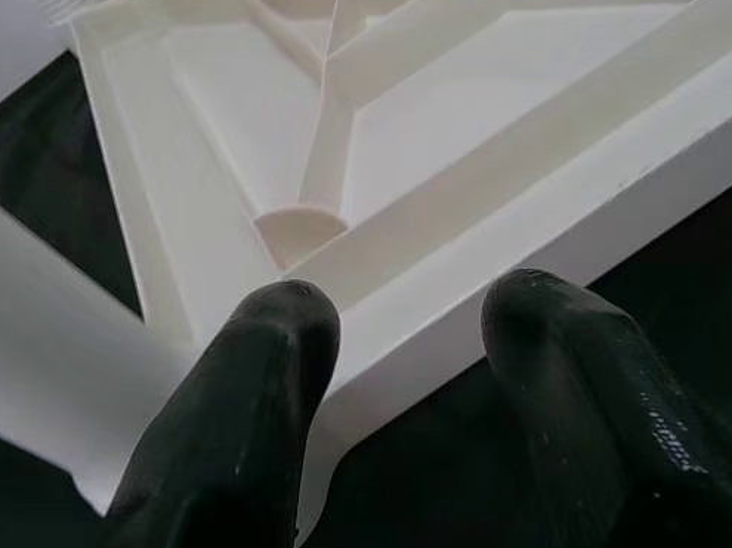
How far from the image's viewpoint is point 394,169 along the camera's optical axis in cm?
19.3

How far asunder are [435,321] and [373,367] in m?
0.018

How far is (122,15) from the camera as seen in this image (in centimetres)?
35.8

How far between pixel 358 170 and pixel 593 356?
0.462 ft

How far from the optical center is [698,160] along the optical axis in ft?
0.452

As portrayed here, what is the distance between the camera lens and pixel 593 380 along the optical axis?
0.218 feet

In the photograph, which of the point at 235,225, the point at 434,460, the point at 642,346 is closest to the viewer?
the point at 642,346

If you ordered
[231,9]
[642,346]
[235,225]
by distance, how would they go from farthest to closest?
[231,9], [235,225], [642,346]

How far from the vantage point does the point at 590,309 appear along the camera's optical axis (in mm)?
77

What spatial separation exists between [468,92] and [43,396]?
0.159 meters

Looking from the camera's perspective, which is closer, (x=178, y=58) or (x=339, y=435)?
(x=339, y=435)

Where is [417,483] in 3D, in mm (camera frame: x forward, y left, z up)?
(137, -12, -47)

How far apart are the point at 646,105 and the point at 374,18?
0.425ft

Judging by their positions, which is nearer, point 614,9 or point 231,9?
point 614,9

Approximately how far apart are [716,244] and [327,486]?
0.111m

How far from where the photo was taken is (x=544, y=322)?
0.257 feet

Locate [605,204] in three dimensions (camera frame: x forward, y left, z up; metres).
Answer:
(0.137, -0.054, 0.016)

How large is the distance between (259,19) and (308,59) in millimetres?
60

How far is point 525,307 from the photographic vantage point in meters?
0.085

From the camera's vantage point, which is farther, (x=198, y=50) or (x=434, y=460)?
(x=198, y=50)

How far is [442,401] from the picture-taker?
14.7 cm

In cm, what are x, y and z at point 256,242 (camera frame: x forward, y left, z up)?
(18.6, 3.4, 1.0)

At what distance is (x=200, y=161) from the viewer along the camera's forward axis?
23.2 cm
